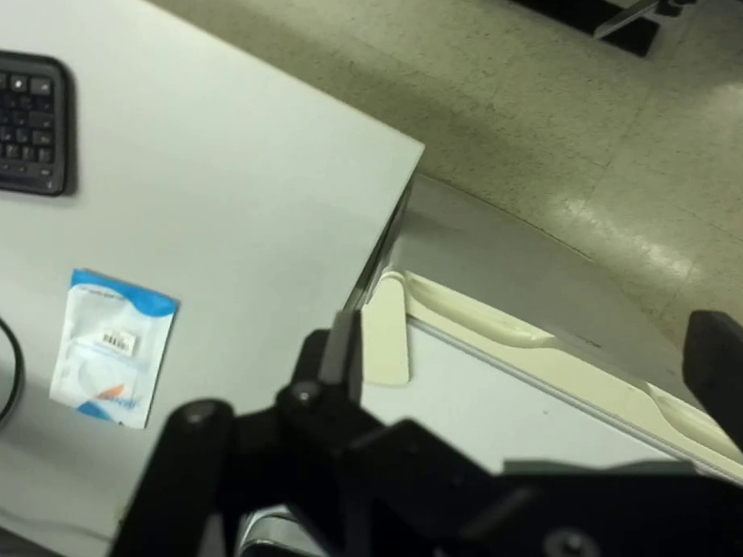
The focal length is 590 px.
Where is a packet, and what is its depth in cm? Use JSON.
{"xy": [114, 348], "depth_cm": 82.0}
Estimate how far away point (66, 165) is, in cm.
72.8
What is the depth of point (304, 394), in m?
0.112
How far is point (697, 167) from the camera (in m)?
1.480
